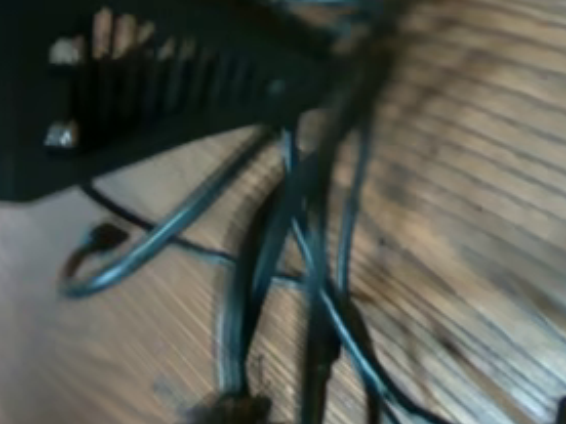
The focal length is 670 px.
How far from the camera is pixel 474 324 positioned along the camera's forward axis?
0.644ft

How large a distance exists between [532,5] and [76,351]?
31.1 centimetres

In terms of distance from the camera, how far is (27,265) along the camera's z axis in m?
0.419

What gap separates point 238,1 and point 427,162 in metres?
0.080

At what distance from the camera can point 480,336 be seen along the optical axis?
0.195m

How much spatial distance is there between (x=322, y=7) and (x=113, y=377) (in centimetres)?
22.9

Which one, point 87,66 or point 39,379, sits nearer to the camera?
point 87,66

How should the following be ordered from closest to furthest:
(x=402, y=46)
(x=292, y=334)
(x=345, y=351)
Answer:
(x=402, y=46) < (x=345, y=351) < (x=292, y=334)

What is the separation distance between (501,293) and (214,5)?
112 millimetres

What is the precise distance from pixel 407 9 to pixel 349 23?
2.4cm

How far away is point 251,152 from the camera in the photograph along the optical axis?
0.852 feet

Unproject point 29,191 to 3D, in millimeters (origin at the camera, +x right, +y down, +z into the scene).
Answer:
(-53, -5, 155)

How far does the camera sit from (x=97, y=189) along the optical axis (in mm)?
350

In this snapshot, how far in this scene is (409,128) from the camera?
20.4 cm

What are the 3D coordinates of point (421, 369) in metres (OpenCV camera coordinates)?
(0.045, 0.051, 0.214)

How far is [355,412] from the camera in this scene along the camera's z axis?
0.239 m

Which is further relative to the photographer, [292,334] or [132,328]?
[132,328]

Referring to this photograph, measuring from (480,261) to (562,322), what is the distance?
30 millimetres

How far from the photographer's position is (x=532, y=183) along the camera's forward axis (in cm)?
17.6

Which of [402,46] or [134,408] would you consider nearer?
[402,46]

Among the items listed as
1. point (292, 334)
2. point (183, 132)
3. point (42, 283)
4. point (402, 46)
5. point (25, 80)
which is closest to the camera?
point (25, 80)

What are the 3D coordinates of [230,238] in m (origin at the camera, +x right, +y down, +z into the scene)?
(-0.019, 0.010, 0.277)

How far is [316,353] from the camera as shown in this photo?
0.793 feet
